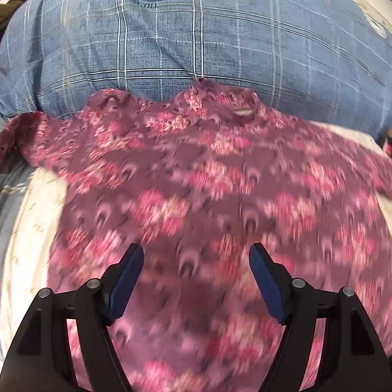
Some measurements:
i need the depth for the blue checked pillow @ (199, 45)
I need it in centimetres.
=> 27.1
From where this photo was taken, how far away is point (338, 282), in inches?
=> 4.8
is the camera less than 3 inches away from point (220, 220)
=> No
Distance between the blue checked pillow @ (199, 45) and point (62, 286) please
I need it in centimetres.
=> 41.9
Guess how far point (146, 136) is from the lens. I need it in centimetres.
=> 24.3
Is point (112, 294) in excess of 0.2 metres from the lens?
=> No
